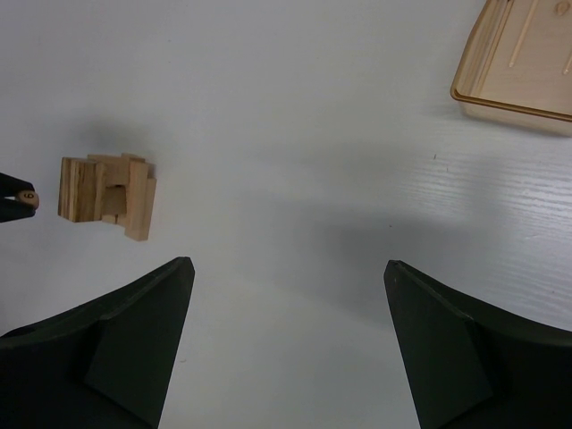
From where the camera is, is the spot at pixel (x=48, y=385) the more distant one compared to the spot at pixel (x=424, y=188)?
Answer: No
From where the camera is, is the spot at pixel (x=304, y=91) the more distant one compared to the spot at pixel (x=205, y=375)?
Answer: No
Now find how far the spot at pixel (x=304, y=91) is from the spot at pixel (x=208, y=217). In inches, please. Round it.
Answer: 6 inches
